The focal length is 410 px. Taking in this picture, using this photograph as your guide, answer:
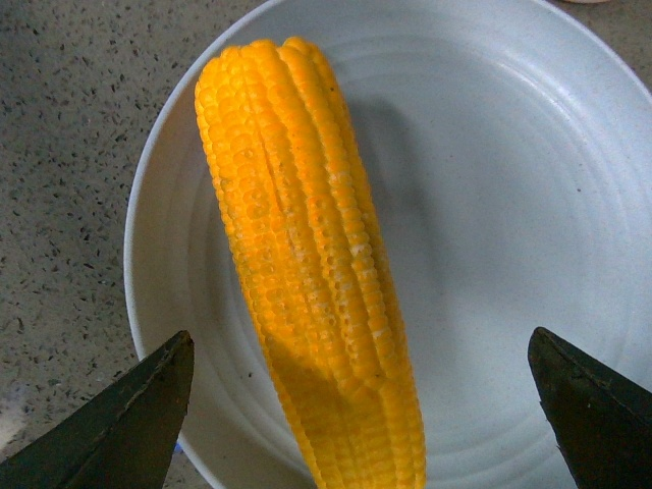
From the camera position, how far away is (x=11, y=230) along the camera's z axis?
15.0cm

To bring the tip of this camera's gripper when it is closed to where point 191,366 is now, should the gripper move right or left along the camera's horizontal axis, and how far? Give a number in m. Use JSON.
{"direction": "left", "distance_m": 0.041}

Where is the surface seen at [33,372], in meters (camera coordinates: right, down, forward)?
(-0.106, 0.044, 0.145)

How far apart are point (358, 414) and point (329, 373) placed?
1.5 cm

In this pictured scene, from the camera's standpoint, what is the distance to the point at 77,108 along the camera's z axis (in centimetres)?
16.1

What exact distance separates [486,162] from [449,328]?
0.076 m

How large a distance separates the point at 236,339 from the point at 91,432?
8.6cm

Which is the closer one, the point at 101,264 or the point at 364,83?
the point at 101,264

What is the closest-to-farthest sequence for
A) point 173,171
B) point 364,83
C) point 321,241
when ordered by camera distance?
point 321,241 → point 173,171 → point 364,83

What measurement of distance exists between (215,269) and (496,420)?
5.11 inches

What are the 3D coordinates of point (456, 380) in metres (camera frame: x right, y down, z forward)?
(0.054, 0.054, 0.166)

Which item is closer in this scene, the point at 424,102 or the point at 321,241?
the point at 321,241

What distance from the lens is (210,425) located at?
5.42 inches

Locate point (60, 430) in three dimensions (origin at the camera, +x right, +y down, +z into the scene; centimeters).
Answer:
(-4.4, 3.0, 6.7)

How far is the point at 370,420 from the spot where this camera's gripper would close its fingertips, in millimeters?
34

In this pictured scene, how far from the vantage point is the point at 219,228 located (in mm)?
155

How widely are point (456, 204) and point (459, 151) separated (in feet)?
0.081

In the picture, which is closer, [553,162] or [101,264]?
[101,264]

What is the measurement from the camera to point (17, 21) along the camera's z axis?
6.38 inches

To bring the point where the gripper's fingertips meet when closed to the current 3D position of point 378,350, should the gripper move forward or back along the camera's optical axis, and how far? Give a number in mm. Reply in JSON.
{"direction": "forward", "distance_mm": 20}

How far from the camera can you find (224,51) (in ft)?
0.427

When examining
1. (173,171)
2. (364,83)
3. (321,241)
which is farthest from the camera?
(364,83)

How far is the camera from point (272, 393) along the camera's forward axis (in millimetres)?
151

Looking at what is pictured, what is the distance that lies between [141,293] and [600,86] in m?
0.203

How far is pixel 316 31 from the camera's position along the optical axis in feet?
0.520

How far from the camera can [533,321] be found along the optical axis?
0.176m

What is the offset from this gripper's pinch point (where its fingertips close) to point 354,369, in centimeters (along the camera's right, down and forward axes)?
(0.0, 1.2, 1.7)
